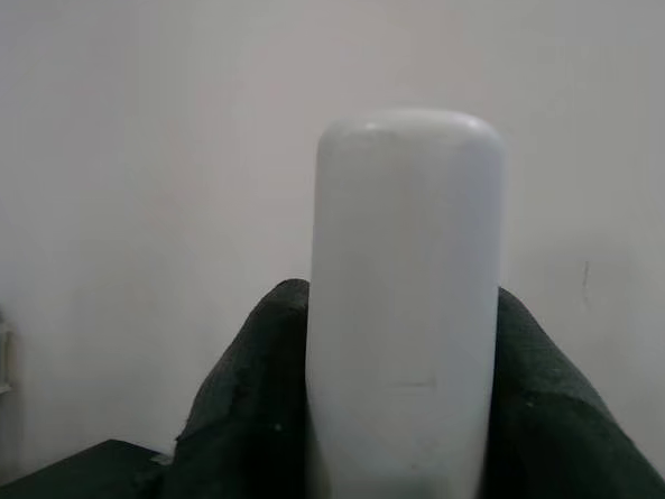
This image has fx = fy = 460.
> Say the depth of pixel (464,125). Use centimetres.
Approximately 6.1 cm.
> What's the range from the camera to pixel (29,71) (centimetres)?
The depth is 83.6 cm.
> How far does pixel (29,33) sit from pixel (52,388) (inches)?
Approximately 25.8 in.
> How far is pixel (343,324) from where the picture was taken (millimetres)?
It's 60 mm away.
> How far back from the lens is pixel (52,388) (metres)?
That's 0.855 m.
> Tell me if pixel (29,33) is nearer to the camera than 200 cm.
yes
